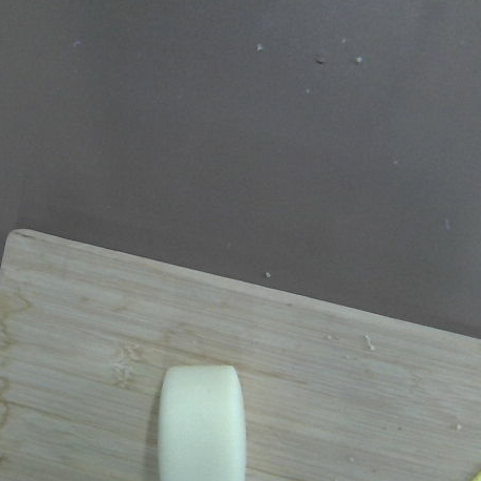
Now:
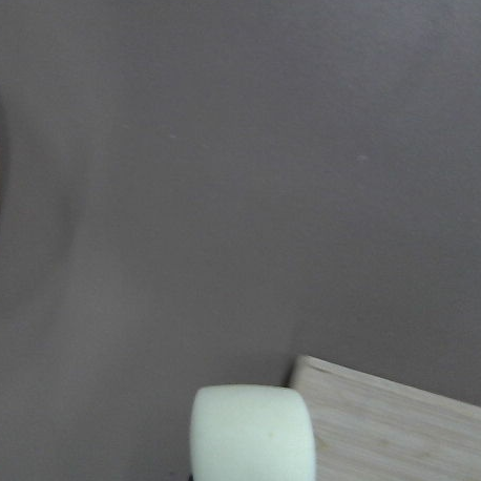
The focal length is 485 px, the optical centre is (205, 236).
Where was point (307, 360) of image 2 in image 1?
[16, 230]
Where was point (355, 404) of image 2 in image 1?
[57, 266]
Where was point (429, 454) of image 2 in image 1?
[125, 307]
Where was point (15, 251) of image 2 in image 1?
out of view
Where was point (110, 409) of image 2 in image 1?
out of view
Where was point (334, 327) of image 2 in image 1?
[54, 202]
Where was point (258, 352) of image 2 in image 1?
out of view
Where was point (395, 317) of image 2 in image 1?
[109, 190]
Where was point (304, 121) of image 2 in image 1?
[17, 7]
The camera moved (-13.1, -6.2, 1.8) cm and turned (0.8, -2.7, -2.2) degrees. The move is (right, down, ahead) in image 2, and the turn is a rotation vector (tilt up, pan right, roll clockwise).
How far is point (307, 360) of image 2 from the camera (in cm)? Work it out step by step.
Same point in image 1: (16, 230)
Lens distortion: small
Corrected for the turn = (16, 230) rotated by (-0.8, 2.7, 2.2) degrees = (42, 230)
Shift in x = 42 − 307 = -265 px
Pixels from centre = 42 − 205 = -163 px
Depth = (focal length × move right − pixels from centre × move ahead) ÷ shift = (485 × (-13.1) − (-163) × 1.8) ÷ (-265) = (-6353.5 − (-293.4)) ÷ (-265) = -6060.1 ÷ (-265) = 22.9 cm
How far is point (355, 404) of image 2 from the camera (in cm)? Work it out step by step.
Same point in image 1: (57, 266)
Lens distortion: small
Corrected for the turn = (57, 266) rotated by (-0.8, 2.7, 2.2) degrees = (80, 267)
Shift in x = 80 − 355 = -275 px
Pixels from centre = 80 − 205 = -125 px
Depth = (focal length × move right − pixels from centre × move ahead) ÷ shift = (485 × (-13.1) − (-125) × 1.8) ÷ (-275) = (-6353.5 − (-225)) ÷ (-275) = -6128.5 ÷ (-275) = 22.3 cm
